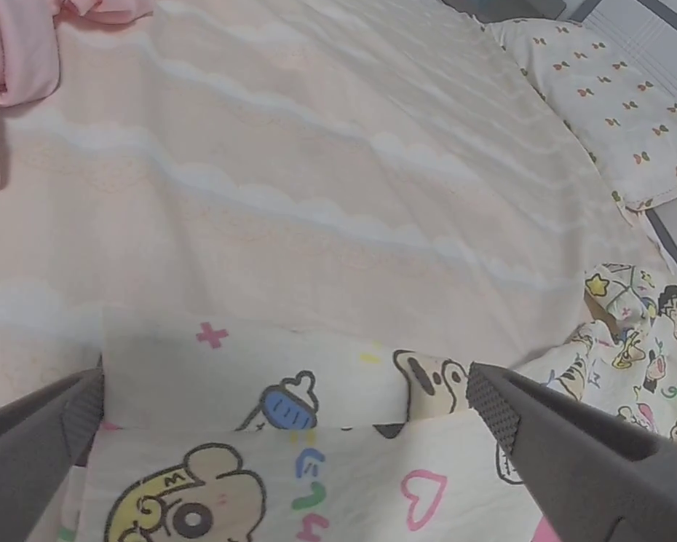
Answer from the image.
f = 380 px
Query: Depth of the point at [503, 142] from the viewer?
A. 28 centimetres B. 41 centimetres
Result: B
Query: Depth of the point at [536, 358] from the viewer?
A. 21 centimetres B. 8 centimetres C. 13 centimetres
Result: A
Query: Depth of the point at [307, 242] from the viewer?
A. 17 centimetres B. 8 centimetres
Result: A
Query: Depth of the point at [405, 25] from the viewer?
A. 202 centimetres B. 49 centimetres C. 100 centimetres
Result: B
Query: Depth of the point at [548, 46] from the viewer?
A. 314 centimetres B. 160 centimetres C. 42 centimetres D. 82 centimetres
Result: D
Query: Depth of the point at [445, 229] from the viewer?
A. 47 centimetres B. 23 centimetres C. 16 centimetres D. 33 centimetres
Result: B
